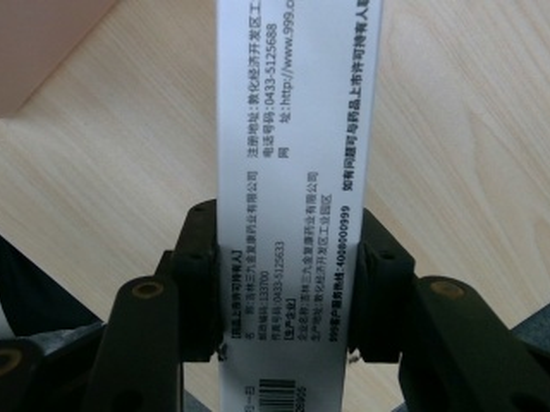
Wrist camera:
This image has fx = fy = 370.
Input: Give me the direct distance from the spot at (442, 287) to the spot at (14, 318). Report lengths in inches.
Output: I'd say 13.3 in.
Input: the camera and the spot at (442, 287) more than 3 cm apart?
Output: Yes.
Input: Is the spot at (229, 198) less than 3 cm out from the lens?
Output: No.
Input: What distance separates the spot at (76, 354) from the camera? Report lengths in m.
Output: Its depth is about 0.062 m.
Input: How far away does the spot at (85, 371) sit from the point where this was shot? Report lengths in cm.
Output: I'd say 6.2 cm.
